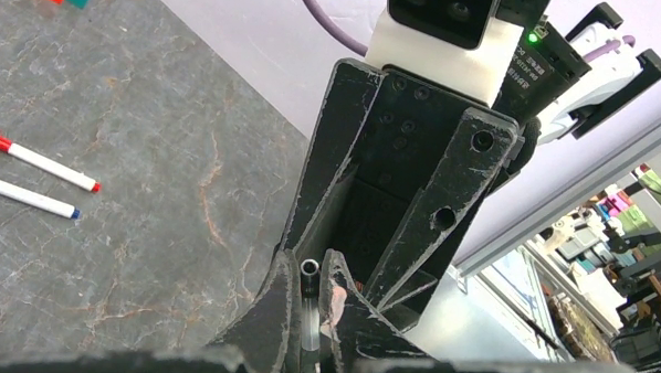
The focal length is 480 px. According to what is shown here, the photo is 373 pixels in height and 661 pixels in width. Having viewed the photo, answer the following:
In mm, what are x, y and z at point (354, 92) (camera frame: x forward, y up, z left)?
(195, 38, -9)

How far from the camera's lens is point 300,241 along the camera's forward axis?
18.3 cm

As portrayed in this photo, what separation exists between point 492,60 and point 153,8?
0.628 m

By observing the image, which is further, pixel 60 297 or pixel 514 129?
pixel 60 297

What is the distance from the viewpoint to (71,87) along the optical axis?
1.527ft

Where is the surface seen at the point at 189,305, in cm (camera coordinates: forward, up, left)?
(39.5, -10.0, 11.9)

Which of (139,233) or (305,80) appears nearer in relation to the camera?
(139,233)

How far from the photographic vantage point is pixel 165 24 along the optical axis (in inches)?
27.00

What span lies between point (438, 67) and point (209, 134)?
17.00 inches

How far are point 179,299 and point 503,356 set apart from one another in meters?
0.574

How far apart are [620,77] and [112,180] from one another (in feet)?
1.517

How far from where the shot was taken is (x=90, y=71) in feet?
1.643

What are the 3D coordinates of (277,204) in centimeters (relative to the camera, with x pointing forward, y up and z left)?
(59.0, -2.3, 6.5)

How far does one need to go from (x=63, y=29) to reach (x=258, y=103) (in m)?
0.284

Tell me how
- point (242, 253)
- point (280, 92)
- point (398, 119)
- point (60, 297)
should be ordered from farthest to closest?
point (280, 92) → point (242, 253) → point (60, 297) → point (398, 119)

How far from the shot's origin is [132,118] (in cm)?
49.9

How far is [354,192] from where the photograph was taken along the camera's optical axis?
213mm

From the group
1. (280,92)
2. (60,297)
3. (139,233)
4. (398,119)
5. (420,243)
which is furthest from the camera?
(280,92)

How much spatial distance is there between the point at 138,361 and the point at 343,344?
0.049 meters

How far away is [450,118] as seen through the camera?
19.5 cm

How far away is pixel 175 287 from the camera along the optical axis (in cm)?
39.7

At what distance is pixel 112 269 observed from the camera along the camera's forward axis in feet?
1.197

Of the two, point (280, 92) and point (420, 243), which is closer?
point (420, 243)
